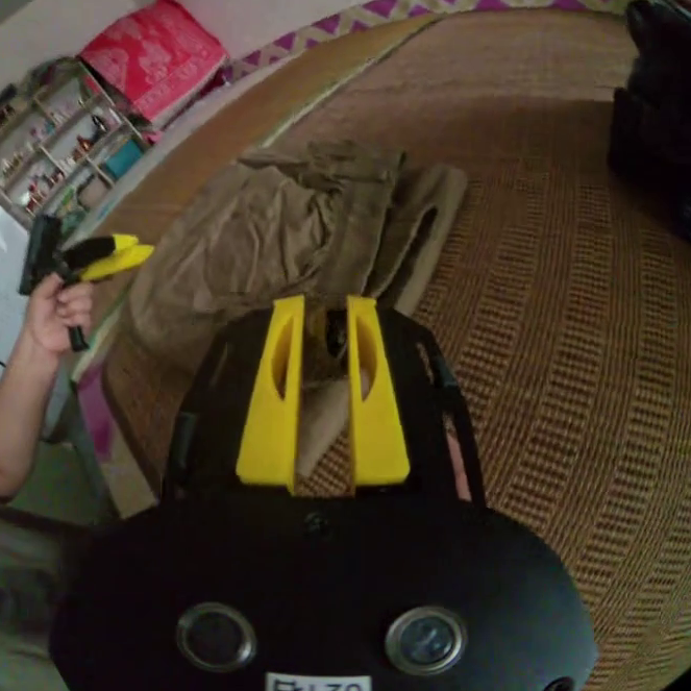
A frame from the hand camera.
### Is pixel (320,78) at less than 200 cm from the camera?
Yes.

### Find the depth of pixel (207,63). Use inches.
Roughly 67.5 in.

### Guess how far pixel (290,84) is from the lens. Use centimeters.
Depth: 93.1 cm.

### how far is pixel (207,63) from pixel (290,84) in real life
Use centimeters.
Around 199.3 cm.

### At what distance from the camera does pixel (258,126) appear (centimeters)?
I'd estimate 75.6 cm.

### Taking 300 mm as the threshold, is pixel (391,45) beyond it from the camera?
Yes.

